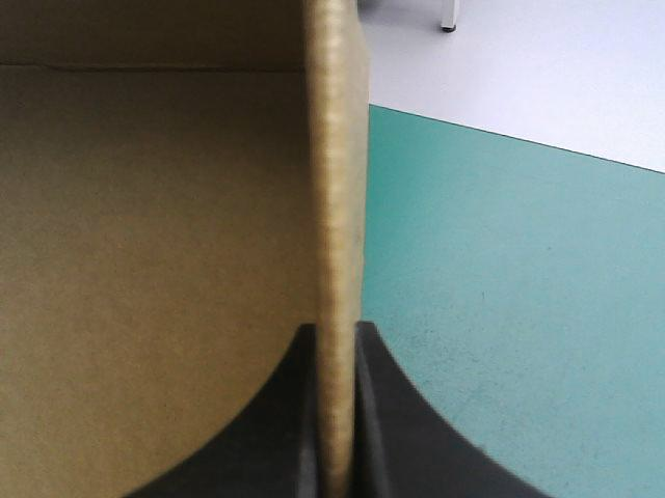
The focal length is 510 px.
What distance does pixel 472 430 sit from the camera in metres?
0.44

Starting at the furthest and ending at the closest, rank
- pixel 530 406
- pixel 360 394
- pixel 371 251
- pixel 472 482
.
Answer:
pixel 371 251 > pixel 530 406 > pixel 360 394 > pixel 472 482

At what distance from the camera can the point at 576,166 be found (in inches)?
23.02

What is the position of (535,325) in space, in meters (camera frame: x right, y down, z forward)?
(0.193, 0.095, 0.488)

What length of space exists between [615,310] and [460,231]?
162 mm

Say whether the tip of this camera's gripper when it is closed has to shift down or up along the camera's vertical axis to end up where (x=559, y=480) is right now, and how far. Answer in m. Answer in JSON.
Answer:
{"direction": "down", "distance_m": 0.173}

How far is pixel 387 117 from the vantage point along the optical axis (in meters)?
0.66

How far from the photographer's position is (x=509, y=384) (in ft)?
1.51

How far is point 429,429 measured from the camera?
0.254 ft

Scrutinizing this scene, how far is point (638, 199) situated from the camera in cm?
55.1

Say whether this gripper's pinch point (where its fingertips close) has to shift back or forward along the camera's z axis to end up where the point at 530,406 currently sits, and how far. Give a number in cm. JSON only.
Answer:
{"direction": "forward", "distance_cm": 32.6}

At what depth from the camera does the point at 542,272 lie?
0.52 metres

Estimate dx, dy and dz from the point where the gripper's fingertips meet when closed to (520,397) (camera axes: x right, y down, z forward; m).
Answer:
(0.164, 0.120, 0.331)

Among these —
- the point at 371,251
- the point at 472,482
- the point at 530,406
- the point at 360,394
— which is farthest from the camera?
the point at 371,251

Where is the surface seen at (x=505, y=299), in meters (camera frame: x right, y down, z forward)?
(0.171, 0.073, 0.505)

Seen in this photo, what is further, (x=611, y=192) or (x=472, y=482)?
(x=611, y=192)

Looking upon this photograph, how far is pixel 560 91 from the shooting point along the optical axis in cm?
63.9

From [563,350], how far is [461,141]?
0.27 meters

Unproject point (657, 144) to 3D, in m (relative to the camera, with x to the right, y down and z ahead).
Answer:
(0.362, -0.089, 0.576)

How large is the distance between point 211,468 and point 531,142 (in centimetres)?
61.4

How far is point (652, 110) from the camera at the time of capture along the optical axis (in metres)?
0.60

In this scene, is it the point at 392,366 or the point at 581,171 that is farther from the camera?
the point at 581,171

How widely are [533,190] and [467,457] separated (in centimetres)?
54.9

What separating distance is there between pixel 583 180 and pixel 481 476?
1.893 feet

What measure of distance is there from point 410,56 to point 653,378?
48.1cm

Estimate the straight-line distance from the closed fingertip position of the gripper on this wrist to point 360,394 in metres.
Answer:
0.04
